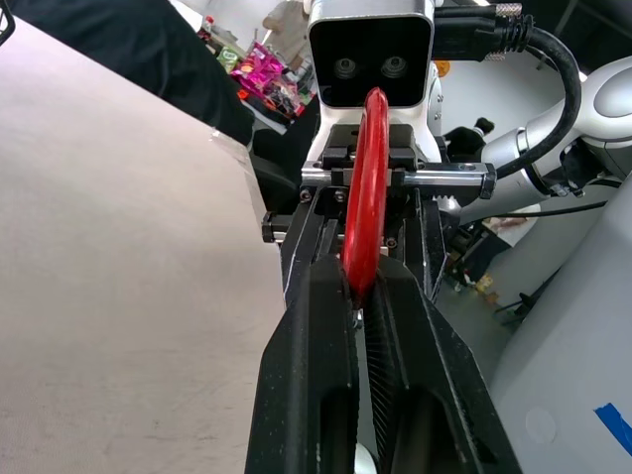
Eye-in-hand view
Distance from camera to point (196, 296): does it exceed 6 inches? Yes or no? yes
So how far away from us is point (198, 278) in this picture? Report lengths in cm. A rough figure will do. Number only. 28
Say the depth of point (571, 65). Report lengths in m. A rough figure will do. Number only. 0.14
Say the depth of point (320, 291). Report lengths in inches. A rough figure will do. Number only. 3
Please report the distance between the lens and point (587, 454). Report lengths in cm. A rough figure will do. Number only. 22
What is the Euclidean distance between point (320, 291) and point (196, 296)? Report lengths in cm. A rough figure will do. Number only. 21
